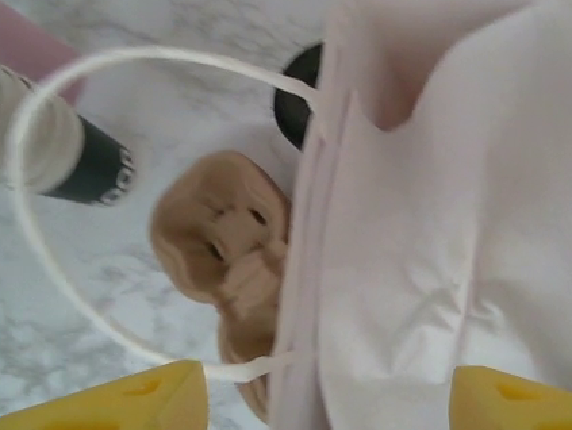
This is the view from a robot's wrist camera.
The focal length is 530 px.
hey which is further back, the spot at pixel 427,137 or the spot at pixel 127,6 the spot at pixel 127,6
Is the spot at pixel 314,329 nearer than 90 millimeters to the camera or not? no
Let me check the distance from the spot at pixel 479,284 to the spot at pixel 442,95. approximately 77 millimeters
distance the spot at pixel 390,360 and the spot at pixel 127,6 approximately 548 millimeters
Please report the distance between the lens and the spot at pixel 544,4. approximately 185 millimeters
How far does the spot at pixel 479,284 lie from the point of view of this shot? approximately 209 millimeters
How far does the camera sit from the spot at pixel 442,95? approximately 206 millimeters
